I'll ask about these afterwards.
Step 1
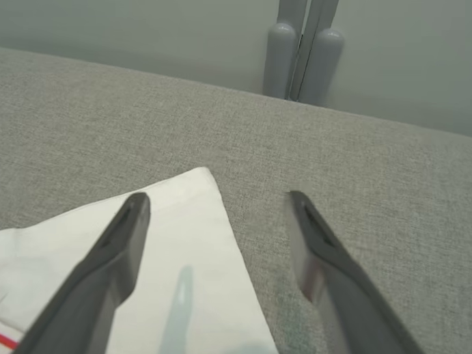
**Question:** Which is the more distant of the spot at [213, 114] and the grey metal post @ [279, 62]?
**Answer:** the grey metal post @ [279, 62]

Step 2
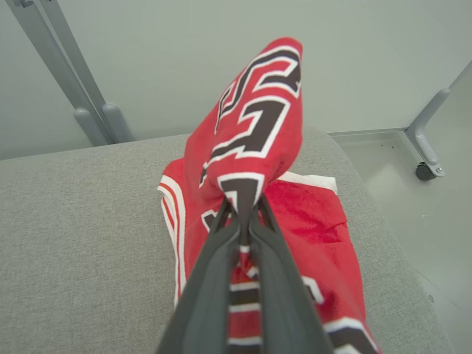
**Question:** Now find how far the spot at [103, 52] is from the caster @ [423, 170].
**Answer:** 98.1cm

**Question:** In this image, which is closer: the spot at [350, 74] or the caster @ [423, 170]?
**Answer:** the spot at [350, 74]

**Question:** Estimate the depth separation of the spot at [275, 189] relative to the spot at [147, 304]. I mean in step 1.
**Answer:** 4.2cm

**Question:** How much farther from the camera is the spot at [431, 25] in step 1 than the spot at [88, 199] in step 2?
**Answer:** 12.3cm

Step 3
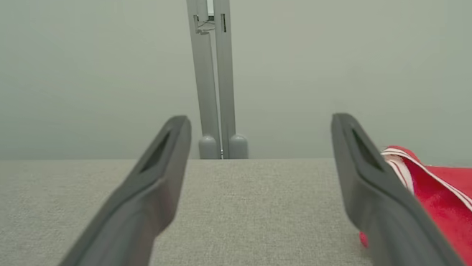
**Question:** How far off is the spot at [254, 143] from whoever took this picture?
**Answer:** 78.0cm

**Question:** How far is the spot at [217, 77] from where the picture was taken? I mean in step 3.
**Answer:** 71.4cm

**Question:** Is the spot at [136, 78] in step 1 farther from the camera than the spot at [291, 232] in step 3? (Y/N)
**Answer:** N

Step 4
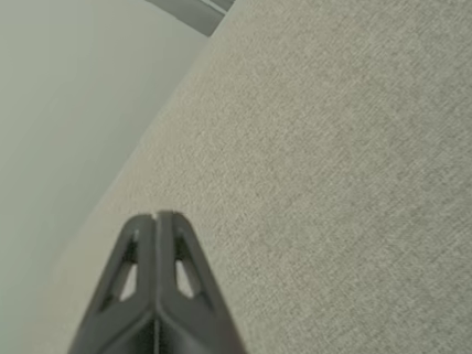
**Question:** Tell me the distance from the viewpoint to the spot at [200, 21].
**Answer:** 76.8cm

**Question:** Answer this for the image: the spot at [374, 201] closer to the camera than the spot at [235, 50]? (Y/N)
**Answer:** Y

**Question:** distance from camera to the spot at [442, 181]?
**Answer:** 21.1cm

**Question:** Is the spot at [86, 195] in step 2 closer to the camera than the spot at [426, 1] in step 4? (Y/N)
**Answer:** N

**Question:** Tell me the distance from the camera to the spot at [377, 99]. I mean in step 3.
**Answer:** 69.6cm

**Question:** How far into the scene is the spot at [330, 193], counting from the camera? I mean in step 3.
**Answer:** 40.3cm

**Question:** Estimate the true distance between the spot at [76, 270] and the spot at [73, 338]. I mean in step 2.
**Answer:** 6.4cm

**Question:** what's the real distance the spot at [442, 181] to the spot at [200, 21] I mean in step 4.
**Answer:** 61.1cm

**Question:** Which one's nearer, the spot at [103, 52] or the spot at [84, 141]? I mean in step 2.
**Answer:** the spot at [103, 52]

